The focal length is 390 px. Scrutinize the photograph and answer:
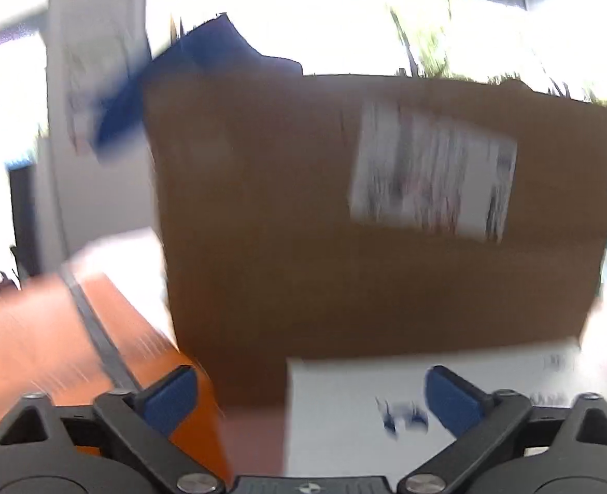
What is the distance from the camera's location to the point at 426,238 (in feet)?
0.958

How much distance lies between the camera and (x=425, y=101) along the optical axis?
265 millimetres

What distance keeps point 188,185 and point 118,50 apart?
1442mm

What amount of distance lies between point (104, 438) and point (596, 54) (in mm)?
4563

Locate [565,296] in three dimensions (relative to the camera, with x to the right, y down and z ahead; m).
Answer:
(0.264, 0.044, 0.324)

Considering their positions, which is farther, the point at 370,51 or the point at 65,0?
the point at 370,51

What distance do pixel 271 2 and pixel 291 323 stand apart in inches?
140.17

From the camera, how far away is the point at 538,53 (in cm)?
324.2

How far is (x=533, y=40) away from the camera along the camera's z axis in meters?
3.206

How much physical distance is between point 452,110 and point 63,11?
5.710ft

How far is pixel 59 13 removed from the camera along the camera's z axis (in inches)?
47.23

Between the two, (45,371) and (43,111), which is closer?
(45,371)

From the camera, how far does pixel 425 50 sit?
10.784 feet

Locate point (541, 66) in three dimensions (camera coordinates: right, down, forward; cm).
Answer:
(252.3, -200.6, 327.7)

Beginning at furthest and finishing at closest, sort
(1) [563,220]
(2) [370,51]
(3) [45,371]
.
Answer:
(2) [370,51], (1) [563,220], (3) [45,371]

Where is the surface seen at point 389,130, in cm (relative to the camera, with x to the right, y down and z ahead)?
(6.1, -8.5, 26.9)

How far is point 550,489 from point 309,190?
24.6 centimetres

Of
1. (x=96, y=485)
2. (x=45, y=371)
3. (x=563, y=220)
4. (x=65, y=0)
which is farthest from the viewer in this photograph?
(x=65, y=0)

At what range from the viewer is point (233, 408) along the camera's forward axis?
336 millimetres

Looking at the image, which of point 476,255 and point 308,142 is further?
point 476,255

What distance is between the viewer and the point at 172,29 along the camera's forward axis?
1.628m

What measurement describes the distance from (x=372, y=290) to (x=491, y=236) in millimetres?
111

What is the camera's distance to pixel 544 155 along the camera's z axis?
0.281 metres
